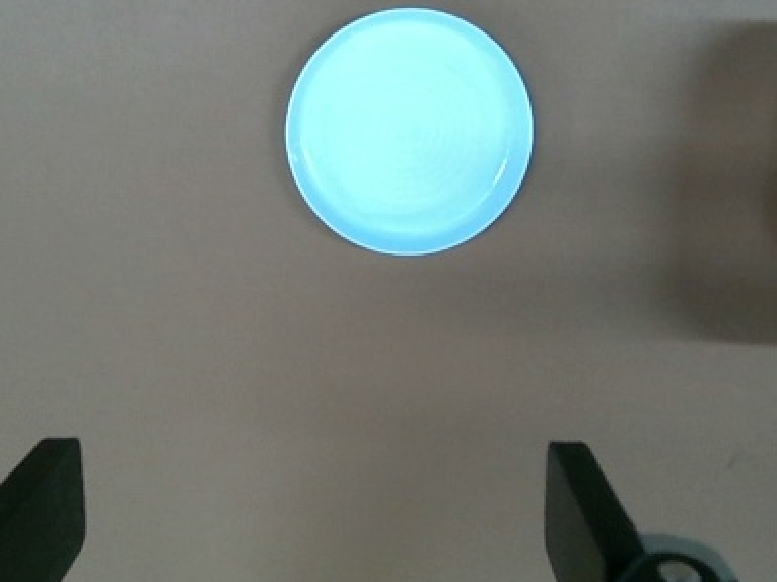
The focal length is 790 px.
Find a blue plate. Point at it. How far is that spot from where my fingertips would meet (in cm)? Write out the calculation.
Where the fingertips would meet: at (314, 486), depth ~ 16.4 cm
Blue plate: at (408, 120), depth ~ 60.4 cm
Ahead = object depth - fingertip depth = 60.4 - 16.4 = 44.0 cm
Right of the fingertips ~ 4.5 cm
Down from the fingertips ~ -11.5 cm
Distance = sqrt(ahead**2 + right**2 + down**2) = sqrt(44.0**2 + 4.5**2 + (-11.5)**2) = 45.7 cm
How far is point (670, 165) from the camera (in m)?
0.62
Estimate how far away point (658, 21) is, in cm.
60.4
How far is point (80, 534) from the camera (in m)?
0.15
